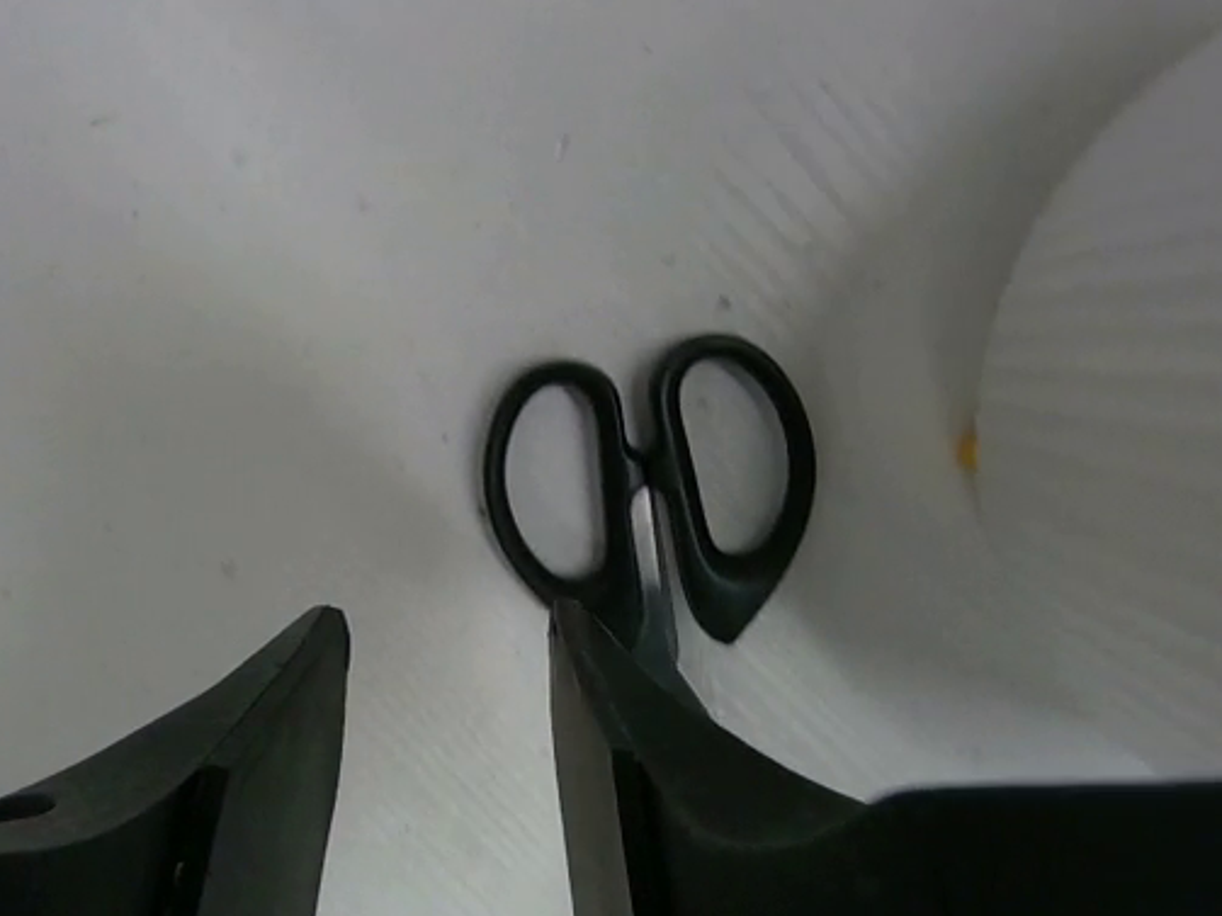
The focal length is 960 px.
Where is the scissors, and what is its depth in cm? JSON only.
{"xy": [647, 482], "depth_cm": 18.9}
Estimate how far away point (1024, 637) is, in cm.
19.3
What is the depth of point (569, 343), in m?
0.19
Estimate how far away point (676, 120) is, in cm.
18.1
